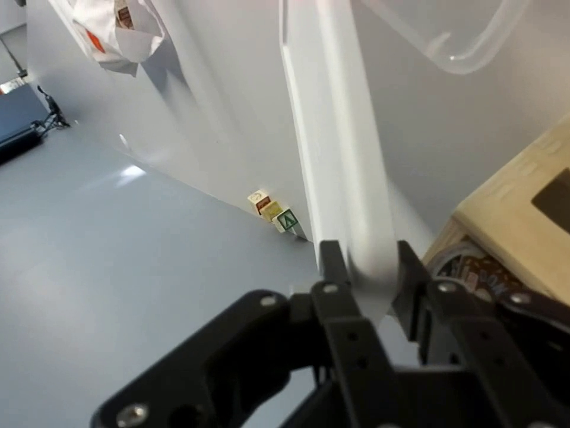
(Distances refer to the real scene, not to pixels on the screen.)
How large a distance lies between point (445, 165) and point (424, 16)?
0.753ft

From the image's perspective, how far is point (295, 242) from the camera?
889 millimetres

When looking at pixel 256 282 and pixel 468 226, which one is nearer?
pixel 468 226

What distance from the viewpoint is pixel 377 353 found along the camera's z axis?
0.09 metres

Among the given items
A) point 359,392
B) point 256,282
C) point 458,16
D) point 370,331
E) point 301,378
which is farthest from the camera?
point 256,282

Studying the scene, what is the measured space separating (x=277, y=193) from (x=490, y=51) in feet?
2.17

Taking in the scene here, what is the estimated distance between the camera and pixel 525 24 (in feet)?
0.86

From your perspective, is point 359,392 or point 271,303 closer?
point 359,392

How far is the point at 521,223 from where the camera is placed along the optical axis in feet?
0.58

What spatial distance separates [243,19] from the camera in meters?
0.53

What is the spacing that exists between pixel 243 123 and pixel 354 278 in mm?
632

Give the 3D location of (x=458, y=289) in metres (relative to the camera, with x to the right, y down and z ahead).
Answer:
(0.051, 0.022, 0.127)

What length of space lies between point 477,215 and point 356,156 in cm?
6.9

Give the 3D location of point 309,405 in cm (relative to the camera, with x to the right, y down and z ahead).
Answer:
(0.5, 3.8, 8.7)

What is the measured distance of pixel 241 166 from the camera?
35.34 inches

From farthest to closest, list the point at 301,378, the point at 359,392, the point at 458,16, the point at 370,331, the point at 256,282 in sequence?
the point at 256,282
the point at 301,378
the point at 458,16
the point at 370,331
the point at 359,392

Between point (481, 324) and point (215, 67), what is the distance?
673 mm

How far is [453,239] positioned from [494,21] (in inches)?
3.53

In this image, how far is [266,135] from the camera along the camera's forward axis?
2.287ft

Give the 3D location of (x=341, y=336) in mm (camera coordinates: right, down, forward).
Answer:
(13, 28, 98)

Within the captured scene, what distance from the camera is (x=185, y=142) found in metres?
1.16

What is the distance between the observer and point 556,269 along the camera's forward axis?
0.17 meters

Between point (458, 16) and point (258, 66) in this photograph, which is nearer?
point (458, 16)
